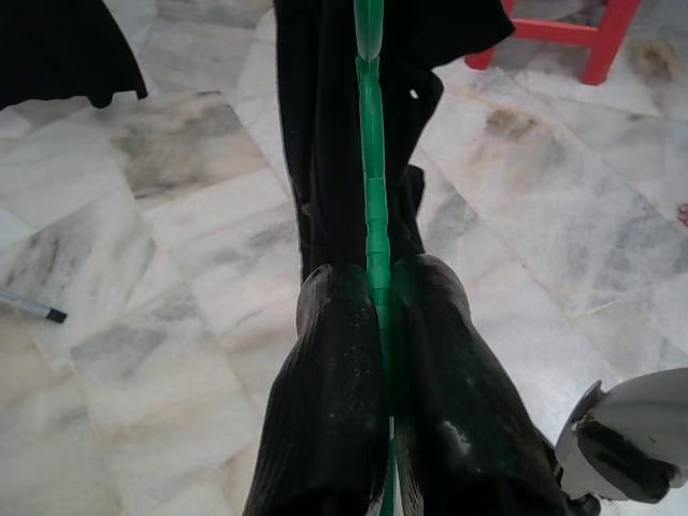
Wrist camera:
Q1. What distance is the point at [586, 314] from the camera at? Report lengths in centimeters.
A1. about 87.6 centimeters

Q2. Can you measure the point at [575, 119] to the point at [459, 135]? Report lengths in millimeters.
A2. about 293 millimeters

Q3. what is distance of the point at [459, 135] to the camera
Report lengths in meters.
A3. about 1.064 meters

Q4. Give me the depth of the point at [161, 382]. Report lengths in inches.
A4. about 33.6 inches

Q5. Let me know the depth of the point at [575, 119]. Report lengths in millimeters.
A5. about 1074 millimeters

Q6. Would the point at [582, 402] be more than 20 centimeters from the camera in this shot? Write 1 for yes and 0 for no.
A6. 1

